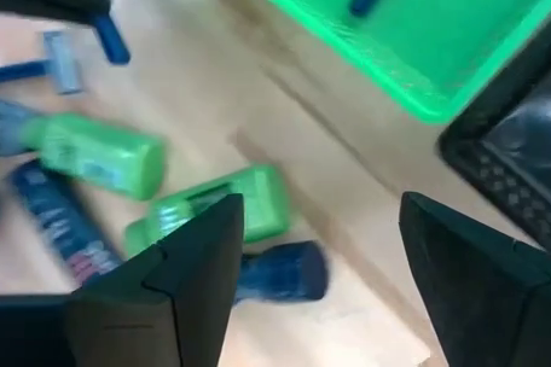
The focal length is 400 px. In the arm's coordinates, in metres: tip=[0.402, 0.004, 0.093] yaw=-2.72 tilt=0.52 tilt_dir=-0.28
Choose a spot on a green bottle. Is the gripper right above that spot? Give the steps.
Green bottle: pixel (261, 201)
Spot straight below the gripper: (389, 178)
Error right in the picture: about -0.058 m
Error up in the picture: about -0.011 m
Picture right, in the arm's axes = (cos(yaw), sin(yaw)) = (cos(-2.72), sin(-2.72)) = (-0.912, -0.409)
Picture up, in the arm's axes = (-sin(yaw), cos(yaw)) = (0.409, -0.912)
Move = error right * picture right + error up * picture up = -0.058 * (-0.912, -0.409) + (-0.011) * (0.409, -0.912) = (0.048, 0.034) m
Goal = tip + move = (0.402, 0.004) + (0.048, 0.034) = (0.450, 0.038) m
Length of the move = sqrt(0.048^2 + 0.034^2) = 0.059 m
Lined up (within 0.02 m)? 0.059 >= 0.02, so no
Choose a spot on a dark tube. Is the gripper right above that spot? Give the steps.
Dark tube: pixel (285, 271)
Spot straight below the gripper: (389, 178)
Error right in the picture: about -0.041 m
Error up in the picture: about -0.042 m
Picture right, in the arm's axes = (cos(yaw), sin(yaw)) = (cos(-2.72), sin(-2.72)) = (-0.912, -0.409)
Picture up, in the arm's axes = (-sin(yaw), cos(yaw)) = (0.409, -0.912)
Move = error right * picture right + error up * picture up = -0.041 * (-0.912, -0.409) + (-0.042) * (0.409, -0.912) = (0.020, 0.055) m
Goal = tip + move = (0.402, 0.004) + (0.020, 0.055) = (0.422, 0.059) m
Length of the move = sqrt(0.020^2 + 0.055^2) = 0.059 m
Lined up (within 0.02 m)? 0.059 >= 0.02, so no
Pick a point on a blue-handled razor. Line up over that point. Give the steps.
Blue-handled razor: pixel (35, 65)
Spot straight below the gripper: (389, 178)
Error right in the picture: about -0.237 m
Error up in the picture: about 0.068 m
Picture right, in the arm's axes = (cos(yaw), sin(yaw)) = (cos(-2.72), sin(-2.72)) = (-0.912, -0.409)
Picture up, in the arm's axes = (-sin(yaw), cos(yaw)) = (0.409, -0.912)
Move = error right * picture right + error up * picture up = -0.237 * (-0.912, -0.409) + 0.068 * (0.409, -0.912) = (0.244, 0.035) m
Goal = tip + move = (0.402, 0.004) + (0.244, 0.035) = (0.646, 0.039) m
Length of the move = sqrt(0.244^2 + 0.035^2) = 0.246 m
Already lined up (within 0.02 m)? 0.246 >= 0.02, so no
